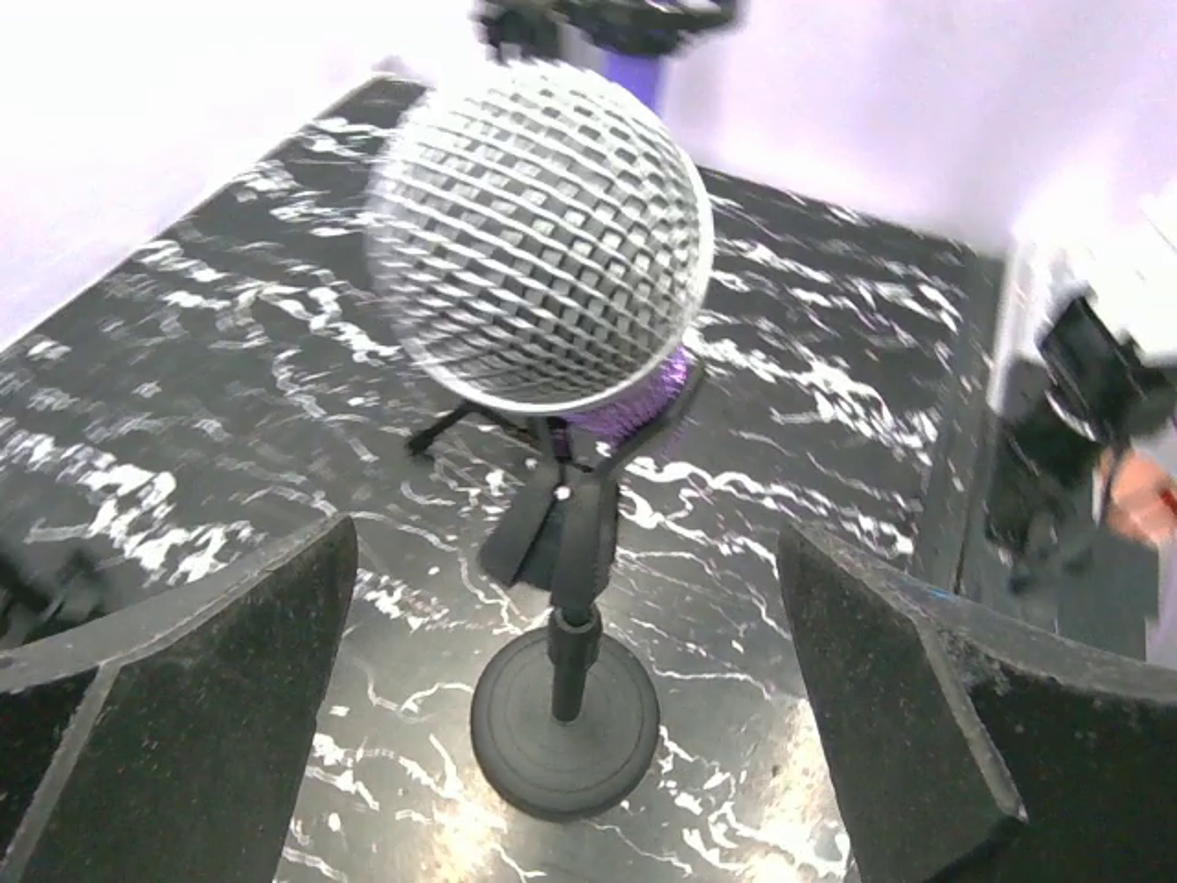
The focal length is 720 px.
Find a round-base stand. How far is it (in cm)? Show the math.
Position in the image: (558, 771)
Endpoints: (500, 650), (628, 795)
Apparent span = √((628 - 500)² + (795 - 650)²) = 193 px
Real span ≈ 11.0 cm
Distance from the camera = focal length · real span / apparent span = 720 · 11.0 / 193 = 41.0 cm
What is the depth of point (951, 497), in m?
0.53
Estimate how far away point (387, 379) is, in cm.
57.5
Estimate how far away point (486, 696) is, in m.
0.42
